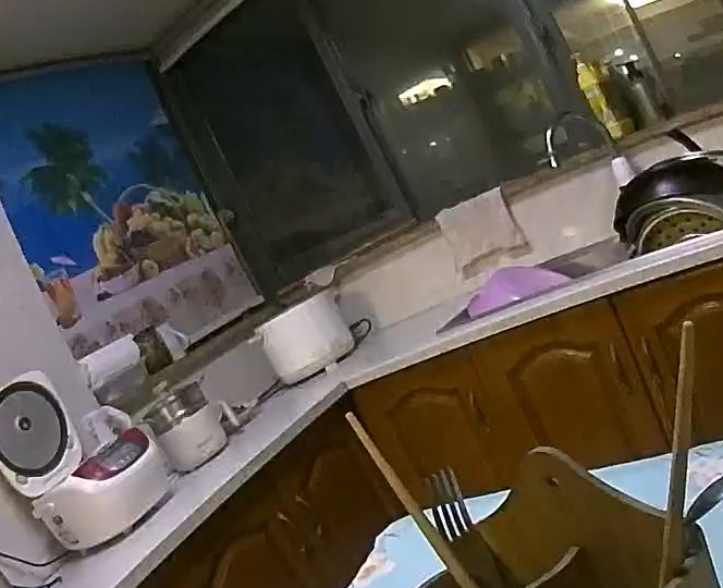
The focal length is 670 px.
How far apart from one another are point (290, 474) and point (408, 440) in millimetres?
343

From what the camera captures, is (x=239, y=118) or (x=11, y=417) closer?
(x=11, y=417)

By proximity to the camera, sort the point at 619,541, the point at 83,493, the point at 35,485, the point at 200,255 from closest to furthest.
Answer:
the point at 619,541
the point at 83,493
the point at 35,485
the point at 200,255

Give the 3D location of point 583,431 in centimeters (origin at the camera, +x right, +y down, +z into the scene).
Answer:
(48.8, 29.9, 140.3)

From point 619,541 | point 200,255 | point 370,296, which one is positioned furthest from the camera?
point 200,255

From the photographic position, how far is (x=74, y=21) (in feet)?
6.76

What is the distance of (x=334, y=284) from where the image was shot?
90.97 inches

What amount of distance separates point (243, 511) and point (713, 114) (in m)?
1.46

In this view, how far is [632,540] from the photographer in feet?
0.89

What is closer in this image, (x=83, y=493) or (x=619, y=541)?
(x=619, y=541)

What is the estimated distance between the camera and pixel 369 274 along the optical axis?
224.6 cm

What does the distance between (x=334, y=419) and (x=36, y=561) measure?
0.84 m

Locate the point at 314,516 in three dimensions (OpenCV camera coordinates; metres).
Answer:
(-0.116, 0.492, 1.456)

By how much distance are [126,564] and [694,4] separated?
1.95 m

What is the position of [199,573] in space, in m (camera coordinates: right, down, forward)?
(-0.329, 0.507, 1.184)

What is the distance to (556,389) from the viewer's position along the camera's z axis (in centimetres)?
141.1

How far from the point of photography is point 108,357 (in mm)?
1880

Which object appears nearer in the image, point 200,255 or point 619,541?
point 619,541

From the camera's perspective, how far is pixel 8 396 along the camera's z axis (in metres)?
1.50

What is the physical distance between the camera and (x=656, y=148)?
1.61 meters

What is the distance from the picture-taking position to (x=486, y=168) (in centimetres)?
208.9

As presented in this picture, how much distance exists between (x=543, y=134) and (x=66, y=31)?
5.454 feet

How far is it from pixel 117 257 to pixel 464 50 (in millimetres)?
1275
